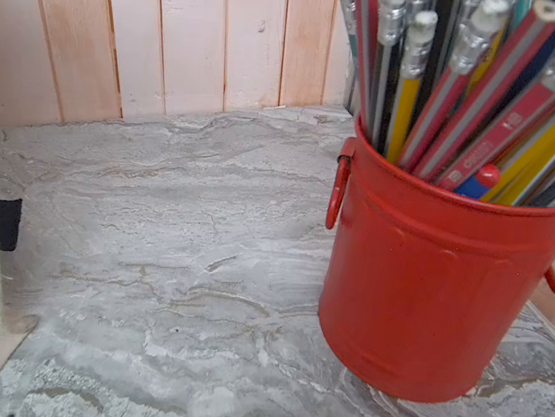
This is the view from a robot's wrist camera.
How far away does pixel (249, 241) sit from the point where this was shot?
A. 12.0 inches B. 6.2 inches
A.
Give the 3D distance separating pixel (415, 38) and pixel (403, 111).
1.1 inches.
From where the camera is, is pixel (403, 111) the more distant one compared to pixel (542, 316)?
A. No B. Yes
A.
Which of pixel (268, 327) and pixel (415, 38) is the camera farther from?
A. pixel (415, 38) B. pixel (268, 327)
B.
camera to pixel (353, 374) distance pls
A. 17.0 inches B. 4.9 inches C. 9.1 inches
C.
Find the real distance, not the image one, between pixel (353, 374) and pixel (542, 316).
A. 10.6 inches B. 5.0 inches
B.
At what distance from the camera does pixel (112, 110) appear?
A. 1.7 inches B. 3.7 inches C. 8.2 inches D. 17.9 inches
D.
